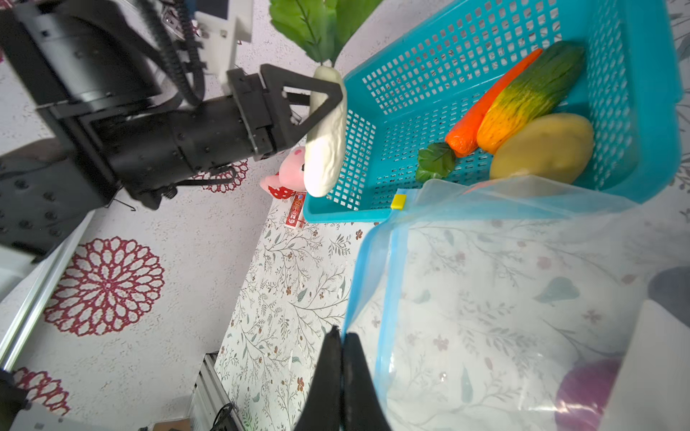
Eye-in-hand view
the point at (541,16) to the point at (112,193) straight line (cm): 45
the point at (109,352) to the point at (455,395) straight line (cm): 75
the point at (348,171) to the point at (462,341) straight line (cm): 28
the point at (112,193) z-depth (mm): 187
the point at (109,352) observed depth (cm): 56
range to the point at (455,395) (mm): 232
